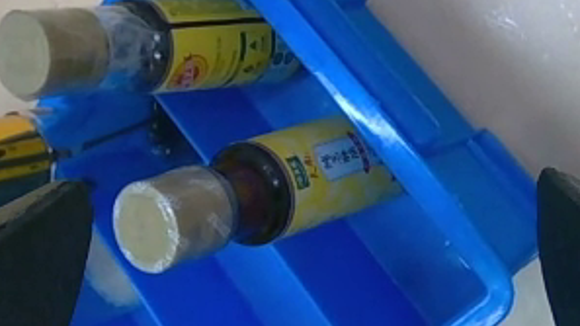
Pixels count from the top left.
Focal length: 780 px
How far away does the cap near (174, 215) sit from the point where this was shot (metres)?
Approx. 0.223 metres

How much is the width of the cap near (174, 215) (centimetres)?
Approx. 3.6 centimetres

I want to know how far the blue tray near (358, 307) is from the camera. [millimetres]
Approx. 338 millimetres

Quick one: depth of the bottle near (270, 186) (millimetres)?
Approx. 260 millimetres

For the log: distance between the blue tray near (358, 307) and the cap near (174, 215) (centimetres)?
Approx. 14.1 centimetres

